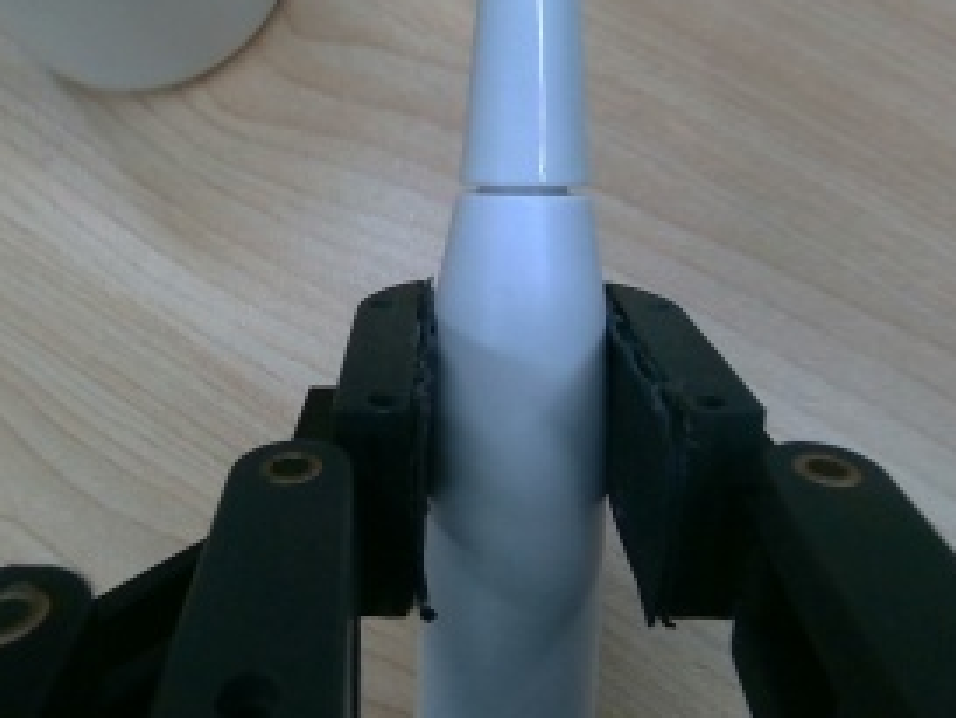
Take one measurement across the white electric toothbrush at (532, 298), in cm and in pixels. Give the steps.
Physical size ≈ 2.0 cm
Opposite edges: (439, 295), (604, 301)
Size in the image = sqrt((604 - 439)^2 + (301 - 295)^2) = 165 px
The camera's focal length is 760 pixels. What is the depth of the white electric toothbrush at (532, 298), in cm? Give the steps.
Depth = focal length * physical size / size in the image = 760 * 2.0 / 165 = 9.2 cm
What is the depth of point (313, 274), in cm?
16.3
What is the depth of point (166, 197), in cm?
17.0
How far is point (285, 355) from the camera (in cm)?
16.0
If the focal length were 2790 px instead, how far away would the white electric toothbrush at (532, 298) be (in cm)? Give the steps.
Depth = focal length * physical size / size in the image = 2790 * 2.0 / 165 = 33.8 cm
